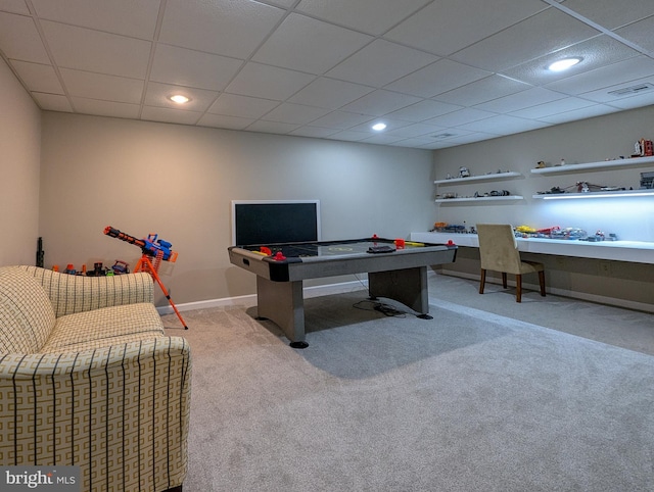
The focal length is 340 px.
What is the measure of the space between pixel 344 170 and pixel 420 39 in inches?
121

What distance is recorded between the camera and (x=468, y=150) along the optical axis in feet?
18.9

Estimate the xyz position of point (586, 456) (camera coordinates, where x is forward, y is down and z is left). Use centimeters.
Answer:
(155, 96, -118)

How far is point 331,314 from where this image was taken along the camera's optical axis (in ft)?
12.6

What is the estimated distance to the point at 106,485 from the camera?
3.89 feet

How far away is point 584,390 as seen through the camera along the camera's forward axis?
2121mm

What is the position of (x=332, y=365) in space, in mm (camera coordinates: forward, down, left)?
(2547, 902, -42)

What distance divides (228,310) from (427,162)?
4393 mm

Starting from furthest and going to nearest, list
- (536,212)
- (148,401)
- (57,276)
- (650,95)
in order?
(536,212)
(650,95)
(57,276)
(148,401)

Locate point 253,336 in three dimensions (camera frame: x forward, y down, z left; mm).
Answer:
(3223, 860, 695)

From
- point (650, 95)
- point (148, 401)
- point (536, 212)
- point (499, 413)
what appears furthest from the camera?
point (536, 212)

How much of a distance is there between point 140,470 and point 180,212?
331 cm

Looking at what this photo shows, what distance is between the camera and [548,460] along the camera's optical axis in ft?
5.02

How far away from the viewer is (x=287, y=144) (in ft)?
15.6

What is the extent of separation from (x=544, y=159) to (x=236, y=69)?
4266 mm

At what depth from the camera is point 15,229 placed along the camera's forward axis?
2740 millimetres

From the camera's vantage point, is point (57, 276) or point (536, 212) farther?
point (536, 212)

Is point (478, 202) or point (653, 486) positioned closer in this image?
point (653, 486)

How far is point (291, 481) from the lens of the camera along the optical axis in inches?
56.6

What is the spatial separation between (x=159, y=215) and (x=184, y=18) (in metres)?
2.56

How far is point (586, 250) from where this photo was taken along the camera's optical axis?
383cm

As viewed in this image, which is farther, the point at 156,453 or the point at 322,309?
the point at 322,309

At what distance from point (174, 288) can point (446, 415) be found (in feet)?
11.1
